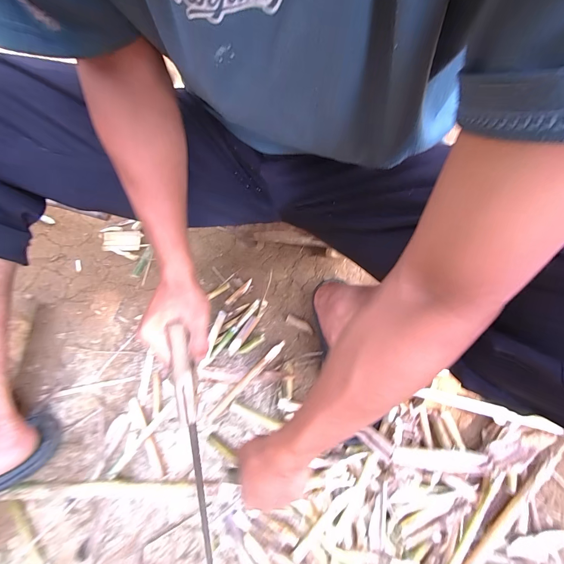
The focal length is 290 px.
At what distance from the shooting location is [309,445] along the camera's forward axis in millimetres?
274

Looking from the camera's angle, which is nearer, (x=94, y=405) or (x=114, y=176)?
(x=114, y=176)

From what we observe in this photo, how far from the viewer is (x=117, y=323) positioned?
0.564 meters

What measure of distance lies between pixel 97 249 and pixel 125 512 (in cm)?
50.3

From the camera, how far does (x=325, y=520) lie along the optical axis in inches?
16.30

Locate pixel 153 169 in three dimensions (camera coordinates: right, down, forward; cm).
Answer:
(-13.9, -12.1, 30.9)

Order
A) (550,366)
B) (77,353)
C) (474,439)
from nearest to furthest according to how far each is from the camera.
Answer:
(550,366) < (474,439) < (77,353)

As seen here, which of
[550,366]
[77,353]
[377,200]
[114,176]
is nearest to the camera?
[550,366]

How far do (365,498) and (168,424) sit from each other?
1.083 feet

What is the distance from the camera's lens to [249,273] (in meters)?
0.613

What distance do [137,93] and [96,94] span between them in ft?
0.121

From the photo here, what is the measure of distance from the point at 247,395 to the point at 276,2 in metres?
0.497

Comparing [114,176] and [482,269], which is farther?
[114,176]

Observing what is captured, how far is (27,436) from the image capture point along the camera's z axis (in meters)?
0.385

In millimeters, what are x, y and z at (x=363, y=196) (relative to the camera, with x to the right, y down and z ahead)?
(86, -91, 304)

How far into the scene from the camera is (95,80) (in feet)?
0.875

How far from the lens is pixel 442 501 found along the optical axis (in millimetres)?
424

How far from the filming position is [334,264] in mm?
615

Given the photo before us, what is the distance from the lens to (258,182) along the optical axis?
1.208 ft

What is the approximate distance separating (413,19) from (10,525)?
729 millimetres

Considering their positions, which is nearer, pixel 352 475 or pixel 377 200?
pixel 377 200

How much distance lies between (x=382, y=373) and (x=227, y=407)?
349 millimetres

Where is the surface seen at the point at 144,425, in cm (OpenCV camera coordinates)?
(-23.2, 24.2, 48.1)
